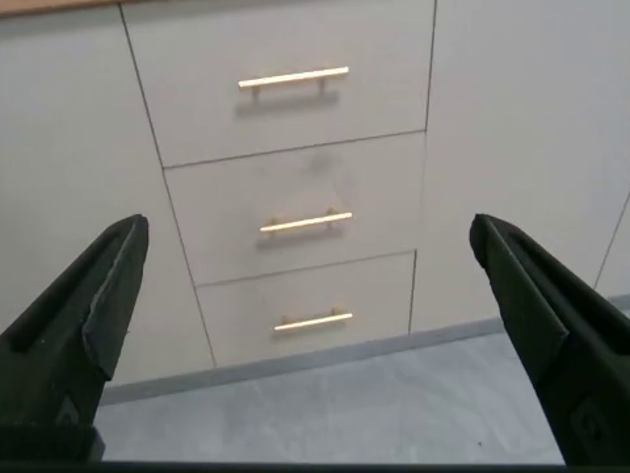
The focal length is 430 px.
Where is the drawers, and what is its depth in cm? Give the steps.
Position in the image: (302, 197)
Endpoints: (181, 228), (418, 190)
Span in pixels = sqrt((418 - 181)**2 + (228 - 190)**2) = 240 px
Real span ~ 39.2 cm
Depth = focal length * real span / span in pixels = 430 * 39.2 / 240 = 70.2 cm
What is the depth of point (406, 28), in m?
0.582
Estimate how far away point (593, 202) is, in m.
0.810
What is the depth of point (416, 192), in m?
0.717
